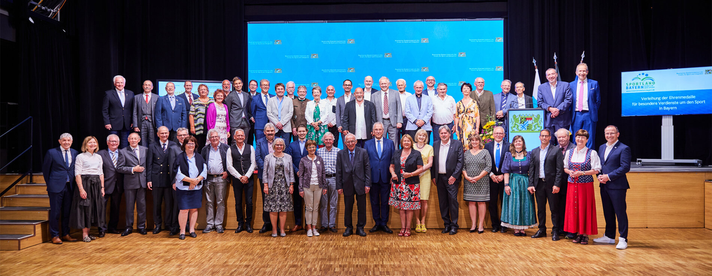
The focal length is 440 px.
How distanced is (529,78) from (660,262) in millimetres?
4787

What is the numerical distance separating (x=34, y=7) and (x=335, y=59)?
5.04 m

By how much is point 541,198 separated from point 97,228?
18.9 feet

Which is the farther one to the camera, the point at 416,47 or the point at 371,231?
the point at 416,47

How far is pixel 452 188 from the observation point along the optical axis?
5.60 metres

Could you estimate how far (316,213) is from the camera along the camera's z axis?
558cm

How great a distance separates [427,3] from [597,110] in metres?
3.75

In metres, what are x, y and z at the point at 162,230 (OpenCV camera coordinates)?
(-2.65, 1.26, 6.06)

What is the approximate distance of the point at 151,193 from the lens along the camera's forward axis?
20.0 ft

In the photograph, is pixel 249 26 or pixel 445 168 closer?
pixel 445 168

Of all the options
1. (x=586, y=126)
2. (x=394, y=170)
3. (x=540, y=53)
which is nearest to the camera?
(x=394, y=170)

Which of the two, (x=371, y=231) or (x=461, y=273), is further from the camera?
(x=371, y=231)

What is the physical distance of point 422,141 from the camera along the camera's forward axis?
5.60 meters

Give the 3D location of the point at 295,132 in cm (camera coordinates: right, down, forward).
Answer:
(-92, -8, 669)

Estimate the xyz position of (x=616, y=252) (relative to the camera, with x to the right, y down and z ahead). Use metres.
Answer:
(2.71, 1.19, 4.61)

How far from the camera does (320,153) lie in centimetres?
567

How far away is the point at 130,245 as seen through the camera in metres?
5.18

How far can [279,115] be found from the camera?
265 inches

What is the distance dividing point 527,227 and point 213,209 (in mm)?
4018

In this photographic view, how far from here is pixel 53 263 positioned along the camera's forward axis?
14.5 ft

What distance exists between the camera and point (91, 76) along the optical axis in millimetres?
7828

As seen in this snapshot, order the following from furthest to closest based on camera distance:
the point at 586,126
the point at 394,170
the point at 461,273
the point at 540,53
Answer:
the point at 540,53 → the point at 586,126 → the point at 394,170 → the point at 461,273

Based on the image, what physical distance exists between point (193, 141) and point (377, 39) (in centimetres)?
462
